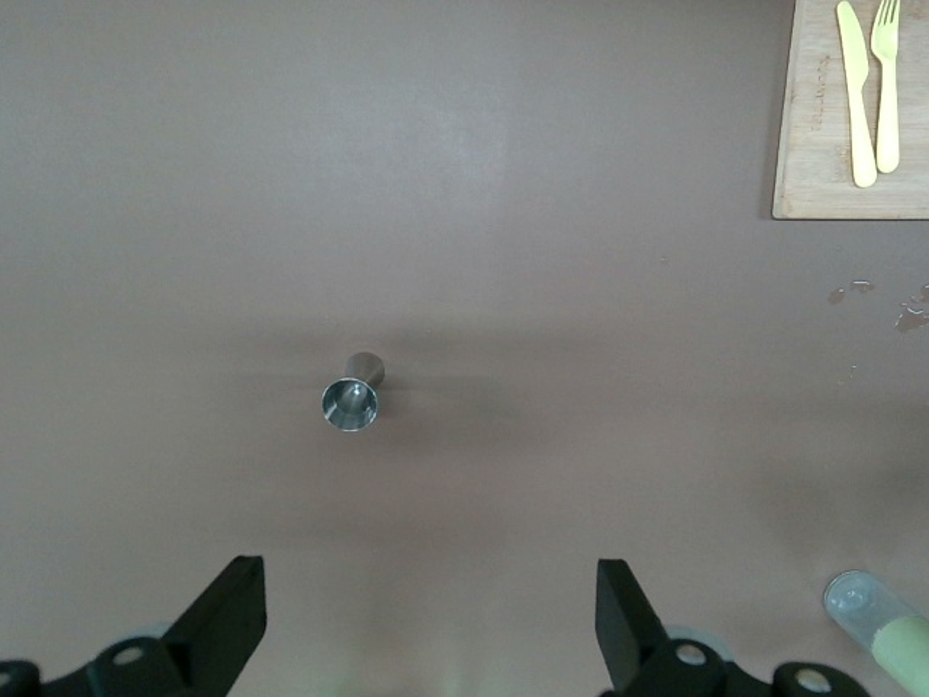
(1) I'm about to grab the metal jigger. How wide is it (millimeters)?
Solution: 42 mm
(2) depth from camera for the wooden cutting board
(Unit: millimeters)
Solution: 558 mm
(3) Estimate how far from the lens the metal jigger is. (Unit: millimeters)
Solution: 502 mm
